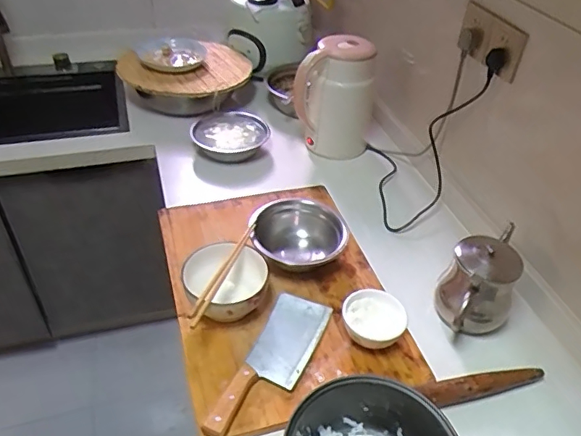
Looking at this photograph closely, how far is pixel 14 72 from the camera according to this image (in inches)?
57.32

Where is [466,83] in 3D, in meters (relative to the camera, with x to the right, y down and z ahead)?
(0.338, -0.258, 0.981)

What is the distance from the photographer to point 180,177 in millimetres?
1175

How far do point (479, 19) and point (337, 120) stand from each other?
37.8 cm

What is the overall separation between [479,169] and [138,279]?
0.99 m

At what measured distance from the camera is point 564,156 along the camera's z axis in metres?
1.01

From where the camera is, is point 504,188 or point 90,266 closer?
point 504,188

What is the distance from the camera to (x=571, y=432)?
768mm

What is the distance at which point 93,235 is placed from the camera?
4.540 feet

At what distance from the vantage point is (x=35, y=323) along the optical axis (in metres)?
1.57

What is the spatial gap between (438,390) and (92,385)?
124.3 cm

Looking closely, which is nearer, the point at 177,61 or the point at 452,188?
the point at 452,188

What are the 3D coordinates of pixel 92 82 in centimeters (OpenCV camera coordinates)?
(-59.9, -40.8, 154.6)

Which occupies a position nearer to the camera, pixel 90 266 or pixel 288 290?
pixel 288 290

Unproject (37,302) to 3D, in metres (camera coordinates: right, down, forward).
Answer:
(-0.757, 0.252, 1.528)

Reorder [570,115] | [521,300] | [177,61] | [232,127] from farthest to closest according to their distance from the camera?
[177,61] → [232,127] → [570,115] → [521,300]

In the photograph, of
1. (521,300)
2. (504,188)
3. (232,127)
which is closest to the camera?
(521,300)

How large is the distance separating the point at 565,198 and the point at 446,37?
0.64m

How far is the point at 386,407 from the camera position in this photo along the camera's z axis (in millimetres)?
677

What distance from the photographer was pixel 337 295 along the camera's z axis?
0.88 m

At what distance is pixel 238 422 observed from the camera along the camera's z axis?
692 mm

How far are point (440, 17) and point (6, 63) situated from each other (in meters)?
1.20

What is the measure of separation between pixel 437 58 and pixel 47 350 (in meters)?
1.52
